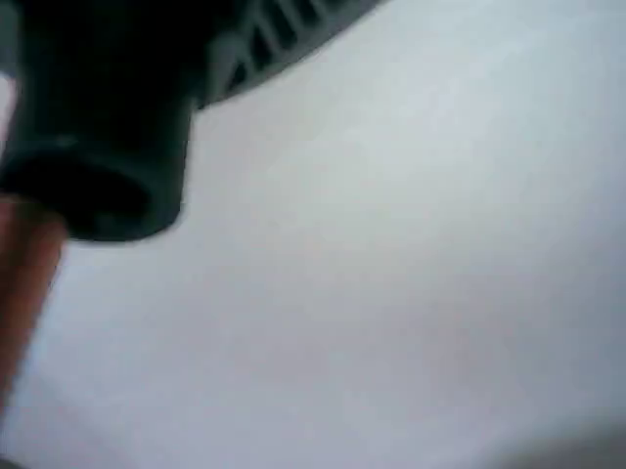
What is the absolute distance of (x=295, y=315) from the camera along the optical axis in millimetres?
202

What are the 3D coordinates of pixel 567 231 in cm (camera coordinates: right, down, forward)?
(11.3, 0.2, 19.4)

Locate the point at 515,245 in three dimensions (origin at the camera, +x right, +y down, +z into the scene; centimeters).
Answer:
(9.1, 0.8, 19.5)

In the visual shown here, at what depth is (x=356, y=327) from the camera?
203 mm

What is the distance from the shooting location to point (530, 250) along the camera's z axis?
19.6 cm

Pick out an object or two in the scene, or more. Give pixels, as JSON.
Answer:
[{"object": "black cylindrical sleeve", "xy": [99, 128]}]

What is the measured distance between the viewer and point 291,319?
0.20 meters

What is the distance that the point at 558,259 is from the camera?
198 millimetres

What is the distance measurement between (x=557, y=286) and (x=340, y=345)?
0.10 metres

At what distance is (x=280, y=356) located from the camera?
0.21 meters

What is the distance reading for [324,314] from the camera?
0.663ft

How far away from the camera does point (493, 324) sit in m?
0.20
